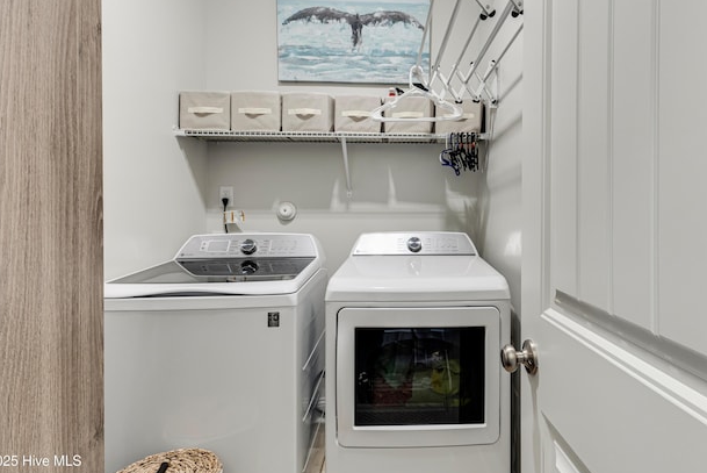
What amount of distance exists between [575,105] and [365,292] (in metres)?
0.95

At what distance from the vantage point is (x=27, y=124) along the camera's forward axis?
52 centimetres

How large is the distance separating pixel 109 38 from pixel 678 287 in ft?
5.92

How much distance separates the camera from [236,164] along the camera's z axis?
233cm

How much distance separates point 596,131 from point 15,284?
2.57ft

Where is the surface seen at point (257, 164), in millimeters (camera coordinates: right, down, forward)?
(-571, -426, 2322)

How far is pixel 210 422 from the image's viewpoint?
1.24 m

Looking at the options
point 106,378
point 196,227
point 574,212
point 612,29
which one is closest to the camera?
point 612,29

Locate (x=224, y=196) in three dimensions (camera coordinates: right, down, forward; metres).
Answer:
(-0.76, -0.23, 2.32)

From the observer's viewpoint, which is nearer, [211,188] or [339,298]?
[339,298]

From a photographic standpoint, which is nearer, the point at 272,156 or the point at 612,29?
the point at 612,29

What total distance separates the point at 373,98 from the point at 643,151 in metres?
1.72

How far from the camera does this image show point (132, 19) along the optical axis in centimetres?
160

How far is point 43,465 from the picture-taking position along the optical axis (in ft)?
1.79

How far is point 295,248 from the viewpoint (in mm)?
1979

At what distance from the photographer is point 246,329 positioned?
48.8 inches

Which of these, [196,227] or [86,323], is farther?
[196,227]

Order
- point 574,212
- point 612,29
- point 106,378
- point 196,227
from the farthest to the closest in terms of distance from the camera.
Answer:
point 196,227 → point 106,378 → point 574,212 → point 612,29

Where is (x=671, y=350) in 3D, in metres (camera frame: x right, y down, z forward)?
(0.31, 0.11, 0.40)

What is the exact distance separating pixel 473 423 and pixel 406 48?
197 cm

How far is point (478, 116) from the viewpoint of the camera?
2.02 meters

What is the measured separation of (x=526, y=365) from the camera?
0.75 metres

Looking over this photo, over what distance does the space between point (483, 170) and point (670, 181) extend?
188cm
